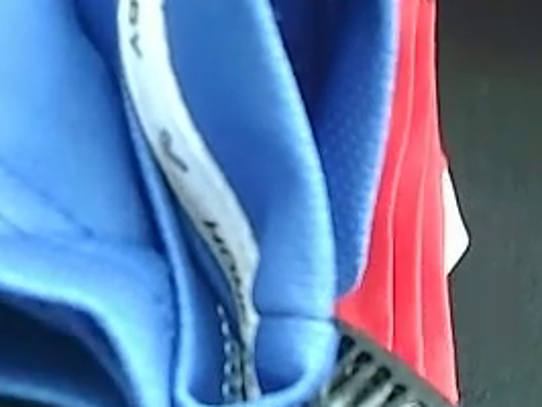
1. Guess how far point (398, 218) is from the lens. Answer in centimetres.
22.3
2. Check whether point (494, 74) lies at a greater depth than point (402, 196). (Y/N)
Y
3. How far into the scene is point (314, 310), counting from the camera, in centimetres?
10.5
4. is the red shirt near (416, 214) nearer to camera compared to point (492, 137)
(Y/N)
Y
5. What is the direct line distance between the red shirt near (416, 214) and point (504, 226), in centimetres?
11.4
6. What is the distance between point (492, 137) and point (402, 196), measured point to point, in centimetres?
12.0
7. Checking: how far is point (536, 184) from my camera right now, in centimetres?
33.6
